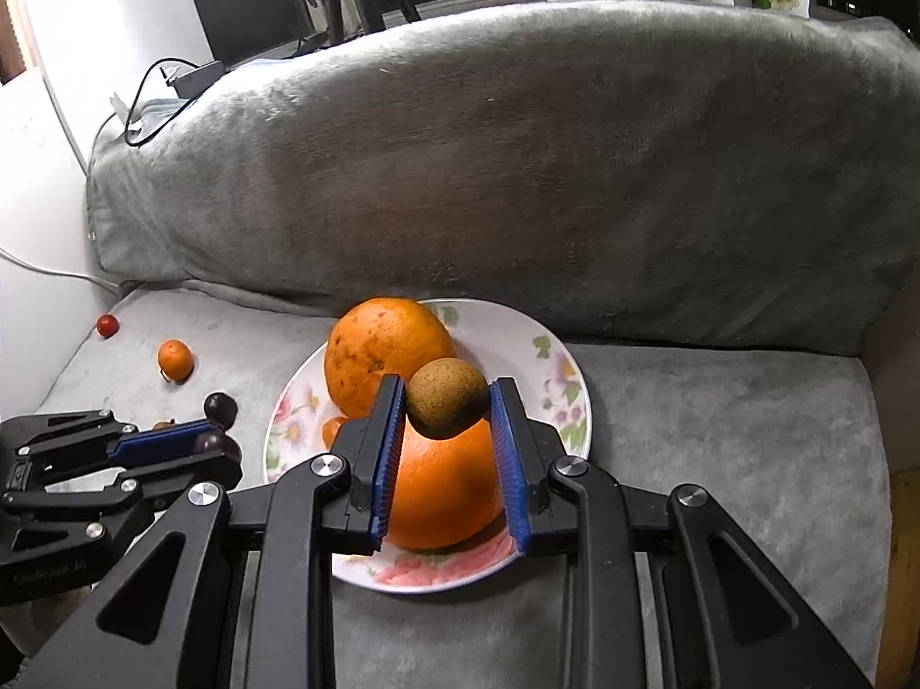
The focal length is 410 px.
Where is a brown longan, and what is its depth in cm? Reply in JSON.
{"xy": [447, 396], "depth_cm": 11.3}
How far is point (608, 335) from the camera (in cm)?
24.4
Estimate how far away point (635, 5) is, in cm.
13.4
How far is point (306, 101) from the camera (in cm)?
20.7
